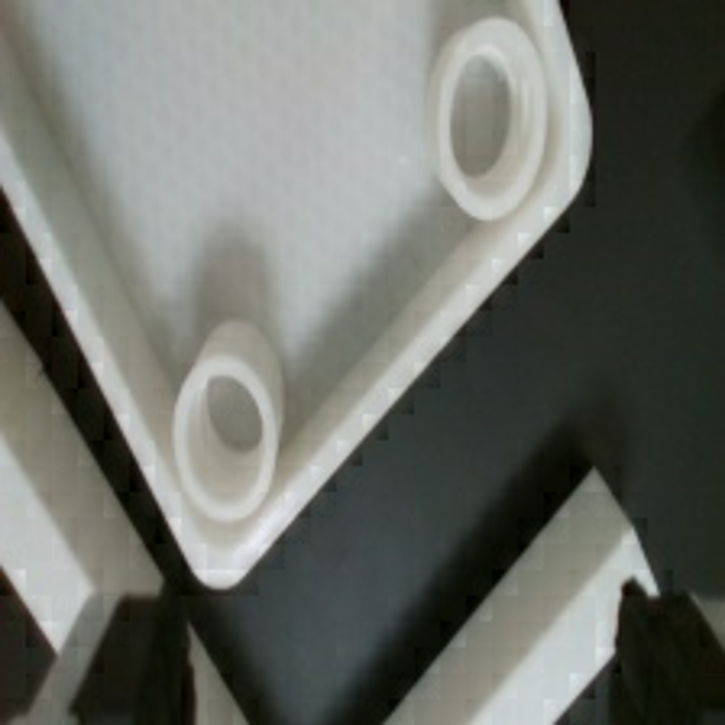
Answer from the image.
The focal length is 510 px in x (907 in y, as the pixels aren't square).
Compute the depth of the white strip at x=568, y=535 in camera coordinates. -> The z-distance from the camera to the white strip at x=568, y=535 is 0.199 meters.
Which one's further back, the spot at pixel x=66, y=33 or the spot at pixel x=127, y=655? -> Of the spot at pixel x=66, y=33 and the spot at pixel x=127, y=655, the more distant from the viewpoint is the spot at pixel x=66, y=33.
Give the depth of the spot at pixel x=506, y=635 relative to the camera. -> Judging by eye, the spot at pixel x=506, y=635 is 0.193 meters from the camera.
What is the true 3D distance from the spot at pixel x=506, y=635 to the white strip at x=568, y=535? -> The distance of the spot at pixel x=506, y=635 from the white strip at x=568, y=535 is about 0.033 meters.
